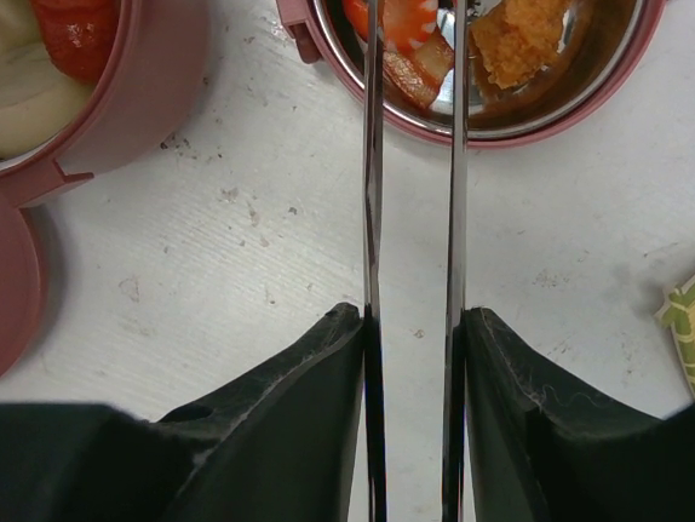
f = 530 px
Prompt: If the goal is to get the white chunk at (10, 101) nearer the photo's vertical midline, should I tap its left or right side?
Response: left

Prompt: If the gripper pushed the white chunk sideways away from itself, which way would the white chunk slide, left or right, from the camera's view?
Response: left

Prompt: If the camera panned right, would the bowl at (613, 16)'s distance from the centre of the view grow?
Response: no

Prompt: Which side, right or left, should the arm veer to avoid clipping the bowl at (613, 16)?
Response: left

